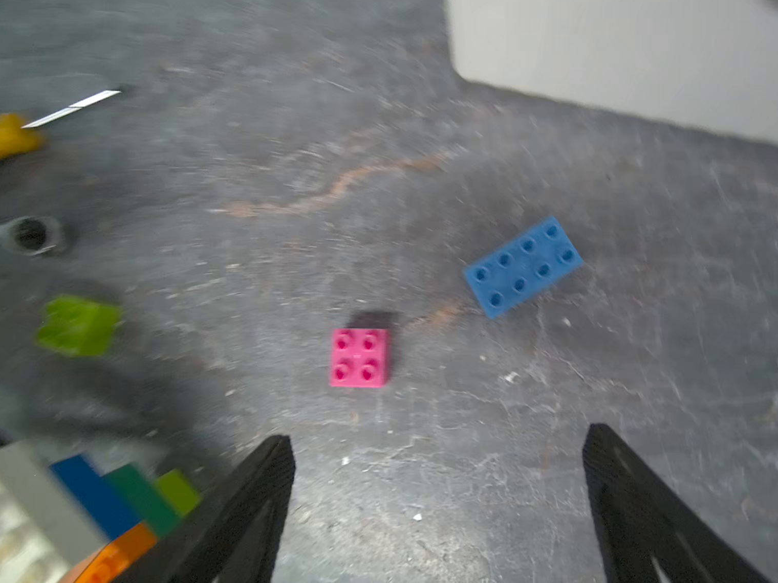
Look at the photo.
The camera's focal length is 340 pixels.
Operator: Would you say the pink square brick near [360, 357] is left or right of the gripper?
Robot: Left.
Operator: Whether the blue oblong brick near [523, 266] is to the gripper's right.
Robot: Yes.
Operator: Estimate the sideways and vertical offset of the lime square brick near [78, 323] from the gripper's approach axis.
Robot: 0.234 meters left and 0.046 meters down.
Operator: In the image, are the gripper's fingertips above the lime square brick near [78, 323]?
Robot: No.
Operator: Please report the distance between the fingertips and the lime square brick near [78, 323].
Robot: 0.268 meters.
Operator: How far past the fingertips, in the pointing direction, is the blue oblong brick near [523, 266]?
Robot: 0.121 meters.
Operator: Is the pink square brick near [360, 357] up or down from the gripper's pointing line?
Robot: Down.
